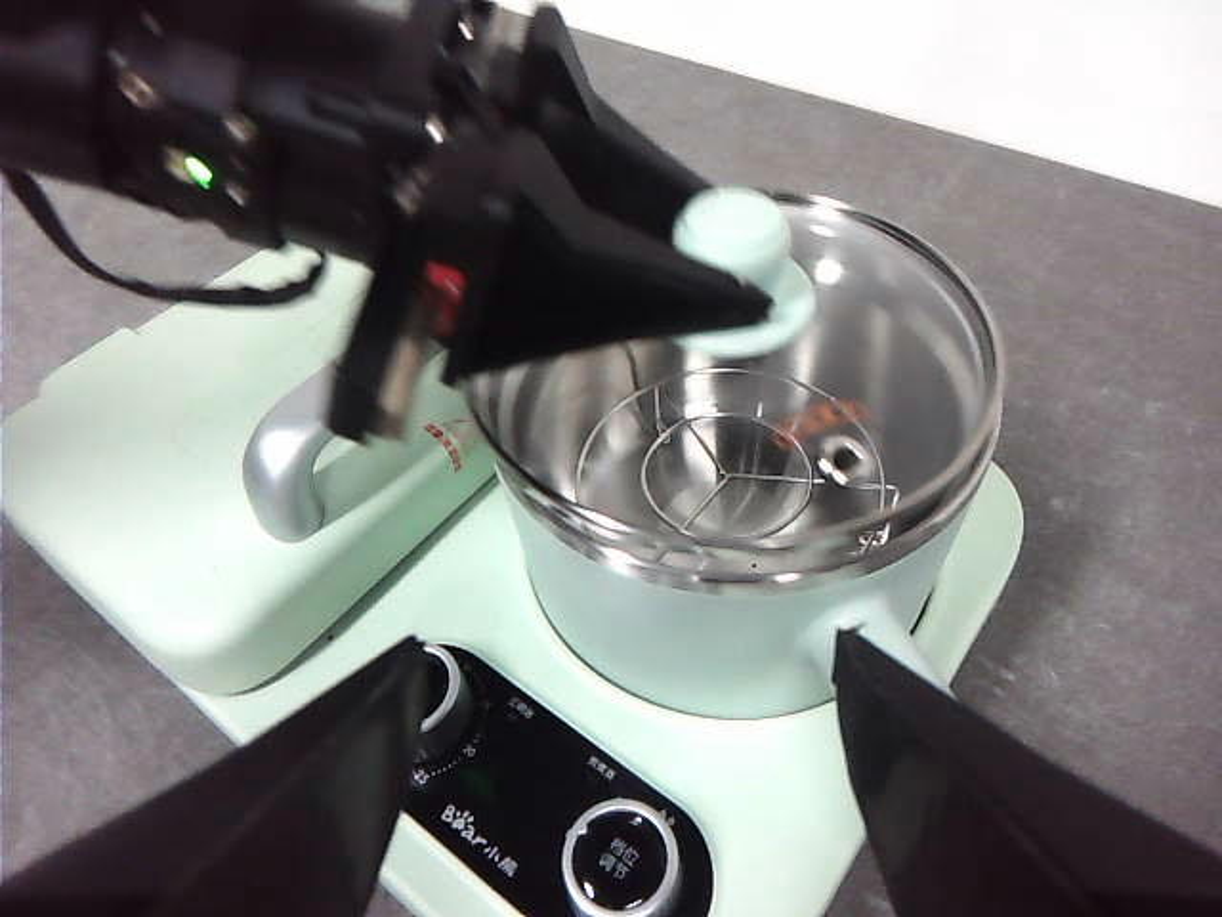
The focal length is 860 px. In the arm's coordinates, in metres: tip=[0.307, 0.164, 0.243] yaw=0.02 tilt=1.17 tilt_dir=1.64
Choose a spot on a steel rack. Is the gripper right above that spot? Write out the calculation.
Steel rack: at (726, 465)
Spot straight below the gripper: below the picture
Gap right in the picture ≈ 0.024 m
Gap up in the picture ≈ 0.155 m
Picture right, in the arm's axes = (cos(yaw), sin(yaw)) = (cos(0.02), sin(0.02)) = (1.000, 0.020)
Picture up, in the arm's axes = (-sin(yaw), cos(yaw)) = (-0.020, 1.000)
Move = gap right × picture right + gap up × picture up = 0.024 × (1.000, 0.020) + 0.155 × (-0.020, 1.000) = (0.021, 0.155) m
Goal = tip + move = (0.307, 0.164) + (0.021, 0.155) = (0.328, 0.319) m
Distance to move = √(0.021² + 0.155²) = 0.156 m
Lined up (within 0.02 m)? 0.156 ≥ 0.02, so no
